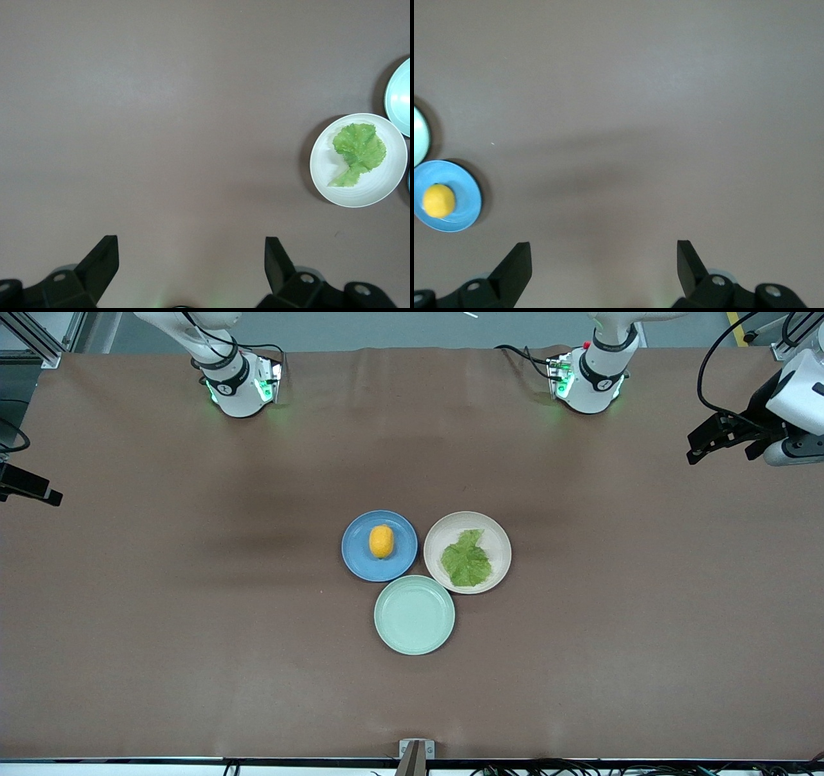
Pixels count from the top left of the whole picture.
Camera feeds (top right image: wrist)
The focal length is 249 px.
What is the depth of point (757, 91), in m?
0.560
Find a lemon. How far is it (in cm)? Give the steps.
Position in the image: (439, 200)
Opposite edges: (439, 184), (439, 218)
Apparent size = 218 - 184 = 34 px
True size ≈ 8.7 cm
Distance from the camera = focal length * true size / apparent size = 249 * 8.7 / 34 = 63.7 cm
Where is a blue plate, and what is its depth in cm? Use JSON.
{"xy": [469, 205], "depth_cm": 66.2}
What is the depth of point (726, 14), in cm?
52.9
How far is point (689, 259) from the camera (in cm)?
12.5
